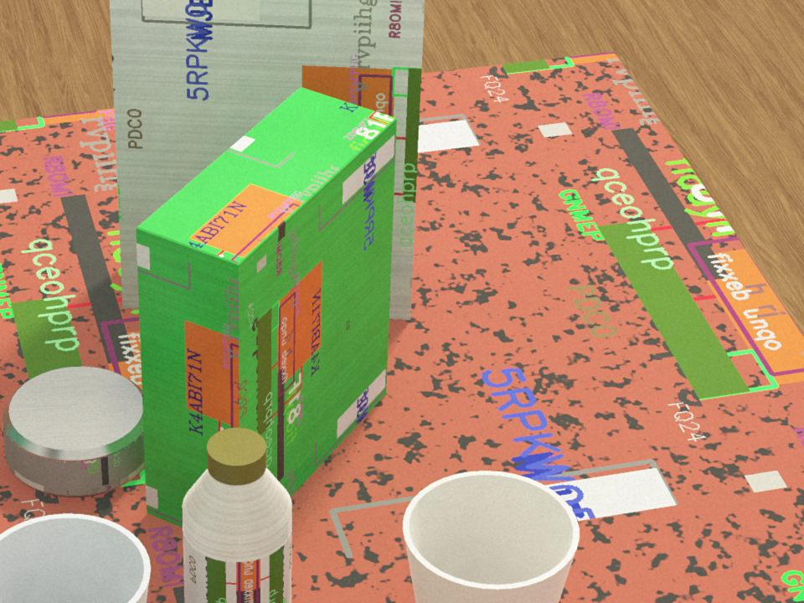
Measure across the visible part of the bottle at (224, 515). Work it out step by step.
Physical span ≈ 5.5 cm
Opposite edges: (182, 515), (291, 515)
Span in the image = 291 − 182 = 109 px
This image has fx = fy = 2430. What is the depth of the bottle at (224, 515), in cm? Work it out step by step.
Depth = focal length × physical span ÷ span in the image = 2430 × 5.5 ÷ 109 = 122.6 cm
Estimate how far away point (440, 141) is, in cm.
170.5
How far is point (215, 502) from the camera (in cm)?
122.6
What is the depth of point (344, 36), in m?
1.413
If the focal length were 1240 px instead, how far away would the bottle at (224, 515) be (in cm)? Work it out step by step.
Depth = focal length × physical span ÷ span in the image = 1240 × 5.5 ÷ 109 = 62.6 cm
